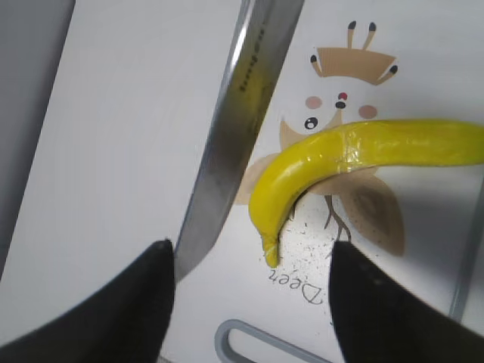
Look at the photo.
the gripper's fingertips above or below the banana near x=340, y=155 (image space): below
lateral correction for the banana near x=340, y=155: right
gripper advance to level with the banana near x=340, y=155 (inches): 6.0
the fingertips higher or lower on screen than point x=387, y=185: lower
